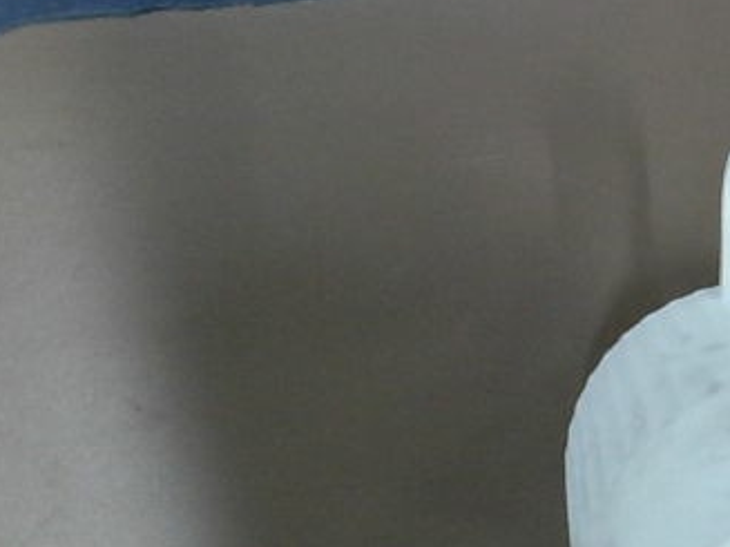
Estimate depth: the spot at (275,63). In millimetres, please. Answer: Approx. 214 mm.
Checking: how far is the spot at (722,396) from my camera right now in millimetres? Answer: Approx. 157 mm.
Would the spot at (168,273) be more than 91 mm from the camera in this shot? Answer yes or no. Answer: Yes.
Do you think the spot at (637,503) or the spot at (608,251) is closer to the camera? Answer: The spot at (637,503).
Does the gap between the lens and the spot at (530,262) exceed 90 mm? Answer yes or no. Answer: Yes.
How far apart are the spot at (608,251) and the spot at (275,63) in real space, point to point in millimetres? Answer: Approx. 77 mm.
